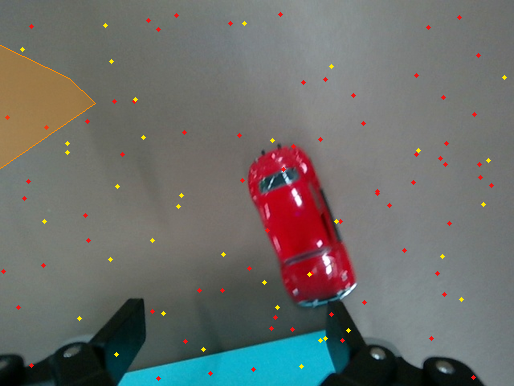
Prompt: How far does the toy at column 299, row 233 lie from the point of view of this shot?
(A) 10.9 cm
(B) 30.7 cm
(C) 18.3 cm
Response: C

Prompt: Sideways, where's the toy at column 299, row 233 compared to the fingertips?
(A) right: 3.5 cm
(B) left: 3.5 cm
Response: A

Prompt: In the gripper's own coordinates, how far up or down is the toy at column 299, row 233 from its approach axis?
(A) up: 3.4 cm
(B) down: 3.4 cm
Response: A

